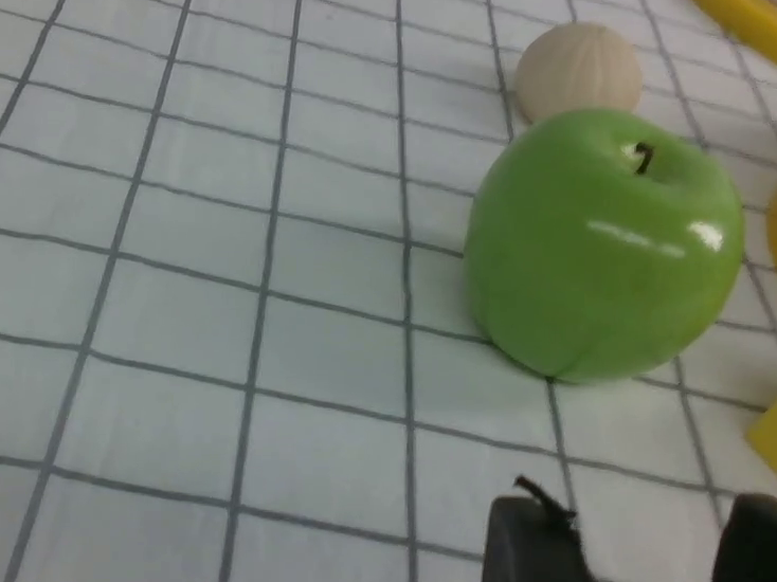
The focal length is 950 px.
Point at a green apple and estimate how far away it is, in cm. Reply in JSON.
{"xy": [603, 240], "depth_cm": 26.3}
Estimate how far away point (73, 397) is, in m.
0.249
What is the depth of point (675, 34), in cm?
51.3
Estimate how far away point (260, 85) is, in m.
0.376
